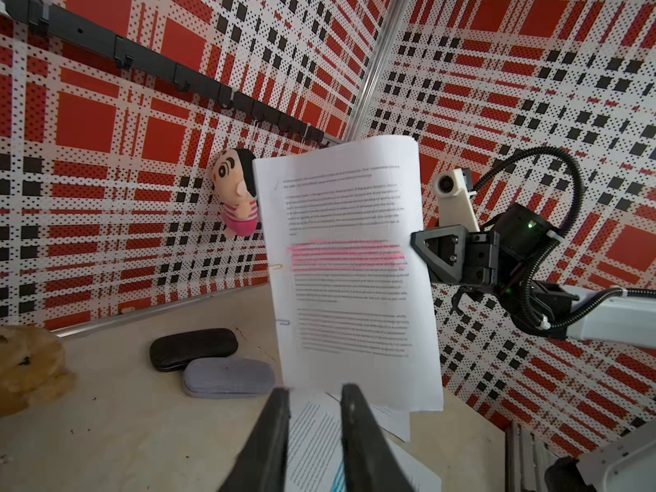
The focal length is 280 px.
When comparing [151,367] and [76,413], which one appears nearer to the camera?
[76,413]

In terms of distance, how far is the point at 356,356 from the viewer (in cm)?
33.1

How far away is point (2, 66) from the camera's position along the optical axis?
304 millimetres

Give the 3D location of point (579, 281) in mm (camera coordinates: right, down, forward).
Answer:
(567, 75, 657)

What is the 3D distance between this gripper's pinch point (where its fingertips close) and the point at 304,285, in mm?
239

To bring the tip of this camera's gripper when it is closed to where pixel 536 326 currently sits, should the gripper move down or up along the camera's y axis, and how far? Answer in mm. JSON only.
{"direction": "down", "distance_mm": 47}

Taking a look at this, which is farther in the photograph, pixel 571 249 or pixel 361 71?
pixel 361 71

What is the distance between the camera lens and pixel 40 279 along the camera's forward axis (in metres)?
0.440

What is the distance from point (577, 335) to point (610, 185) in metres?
0.439

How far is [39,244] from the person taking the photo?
16.34 inches

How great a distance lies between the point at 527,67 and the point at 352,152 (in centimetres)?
65.0

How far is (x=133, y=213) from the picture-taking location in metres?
0.509

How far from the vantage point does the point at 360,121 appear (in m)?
0.894

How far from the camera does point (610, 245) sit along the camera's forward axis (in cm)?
62.5

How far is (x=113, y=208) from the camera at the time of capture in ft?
1.564

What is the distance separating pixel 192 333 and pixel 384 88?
0.826 m

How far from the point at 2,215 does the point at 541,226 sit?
0.735 meters

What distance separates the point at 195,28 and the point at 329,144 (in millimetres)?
431

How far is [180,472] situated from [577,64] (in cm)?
102.4

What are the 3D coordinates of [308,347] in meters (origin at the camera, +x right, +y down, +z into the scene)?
(-0.026, 0.120, 0.347)

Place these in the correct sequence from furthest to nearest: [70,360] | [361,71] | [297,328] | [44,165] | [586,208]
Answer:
[361,71], [586,208], [70,360], [44,165], [297,328]

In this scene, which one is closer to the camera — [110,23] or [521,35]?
[110,23]

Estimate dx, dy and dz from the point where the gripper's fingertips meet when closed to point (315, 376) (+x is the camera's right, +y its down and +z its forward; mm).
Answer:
(-12, 105, 256)

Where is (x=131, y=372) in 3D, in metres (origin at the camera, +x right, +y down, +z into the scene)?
(-0.331, 0.200, 0.449)

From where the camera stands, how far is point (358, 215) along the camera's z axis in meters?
0.314

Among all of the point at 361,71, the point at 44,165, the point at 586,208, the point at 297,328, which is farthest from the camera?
the point at 361,71

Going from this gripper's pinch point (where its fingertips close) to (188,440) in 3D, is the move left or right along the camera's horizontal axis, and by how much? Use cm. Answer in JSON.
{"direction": "left", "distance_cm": 20.1}
